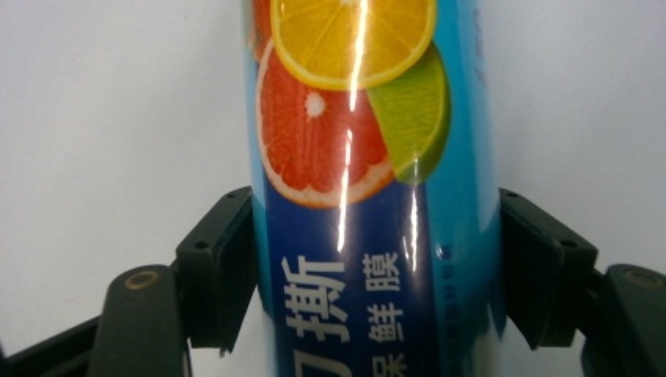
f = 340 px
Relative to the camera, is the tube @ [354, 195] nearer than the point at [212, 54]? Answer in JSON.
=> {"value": true}
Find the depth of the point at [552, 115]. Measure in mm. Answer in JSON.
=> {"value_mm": 111}
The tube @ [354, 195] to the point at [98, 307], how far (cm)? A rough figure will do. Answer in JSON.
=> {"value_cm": 16}
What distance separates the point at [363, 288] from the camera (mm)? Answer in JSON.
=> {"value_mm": 69}
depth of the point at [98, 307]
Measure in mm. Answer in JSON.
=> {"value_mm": 159}
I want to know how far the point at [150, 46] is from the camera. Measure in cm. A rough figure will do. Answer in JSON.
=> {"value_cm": 15}
